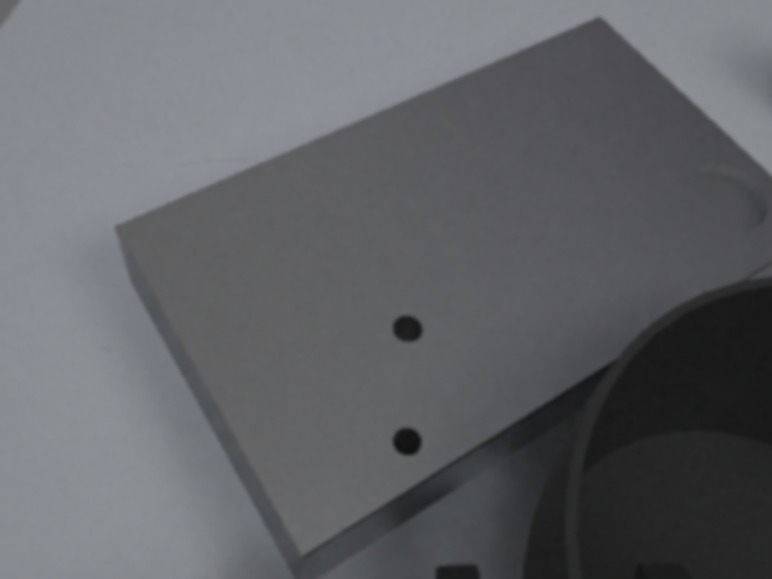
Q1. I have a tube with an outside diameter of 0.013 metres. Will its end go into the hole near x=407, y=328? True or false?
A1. False

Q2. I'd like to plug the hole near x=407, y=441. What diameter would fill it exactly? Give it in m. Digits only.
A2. 0.006

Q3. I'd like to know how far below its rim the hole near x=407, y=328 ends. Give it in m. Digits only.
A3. 0.010

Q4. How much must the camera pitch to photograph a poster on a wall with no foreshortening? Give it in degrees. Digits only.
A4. 59

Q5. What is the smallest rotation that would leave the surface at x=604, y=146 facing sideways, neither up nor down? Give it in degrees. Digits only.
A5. 90

